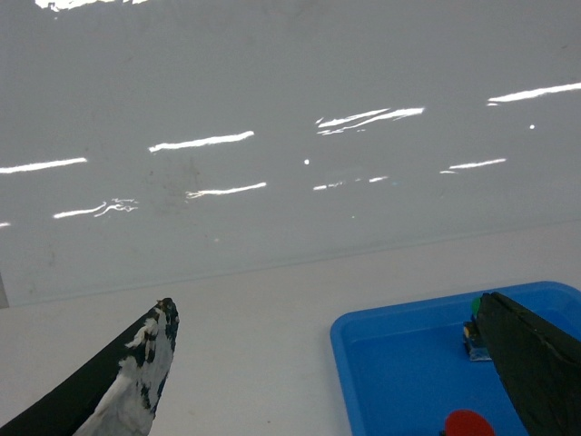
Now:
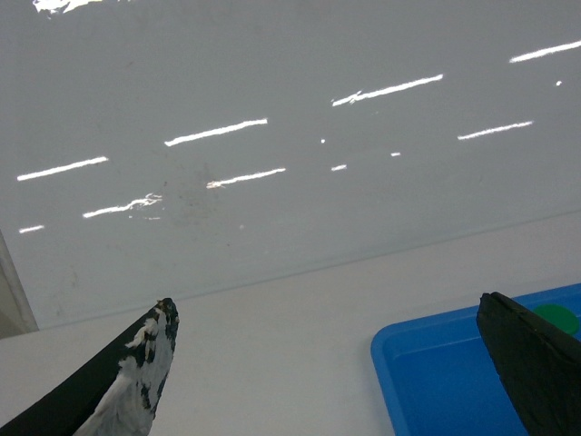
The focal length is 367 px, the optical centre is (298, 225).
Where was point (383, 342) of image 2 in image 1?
[342, 328]
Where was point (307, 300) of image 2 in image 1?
[274, 288]
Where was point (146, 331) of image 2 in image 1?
on the gripper
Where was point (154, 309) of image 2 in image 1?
on the gripper
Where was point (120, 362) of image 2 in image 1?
on the gripper
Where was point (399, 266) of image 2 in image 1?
[362, 264]
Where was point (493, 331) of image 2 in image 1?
on the gripper
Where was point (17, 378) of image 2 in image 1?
out of view
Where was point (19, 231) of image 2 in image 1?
out of view
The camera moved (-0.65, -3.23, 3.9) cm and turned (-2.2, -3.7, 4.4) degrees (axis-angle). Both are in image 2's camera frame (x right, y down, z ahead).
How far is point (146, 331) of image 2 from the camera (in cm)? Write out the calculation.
In image 1: it moves with the camera, so can't triangulate
Depth by eye: about 8.0 cm
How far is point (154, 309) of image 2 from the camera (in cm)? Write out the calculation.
In image 1: it moves with the camera, so can't triangulate
Depth by eye: about 8.6 cm
